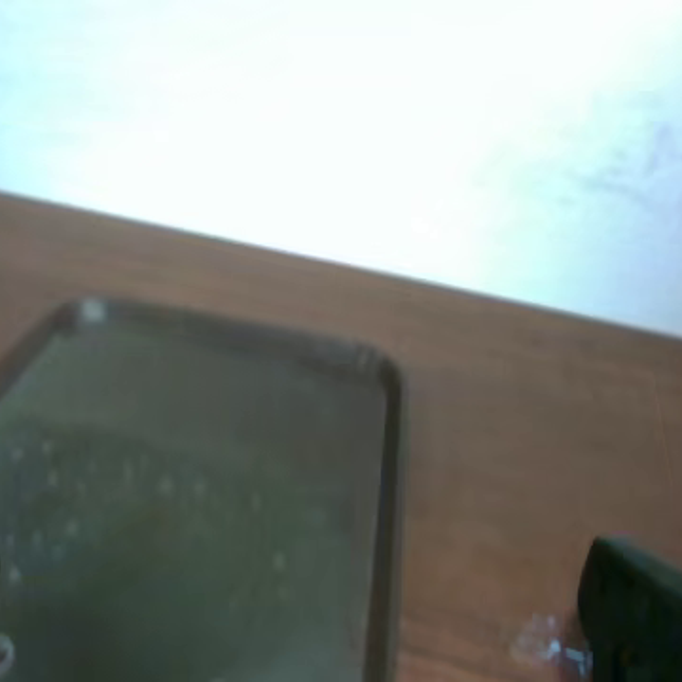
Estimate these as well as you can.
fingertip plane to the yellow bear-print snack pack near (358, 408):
No yellow bear-print snack pack in this image
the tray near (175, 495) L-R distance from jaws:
70 mm to the left
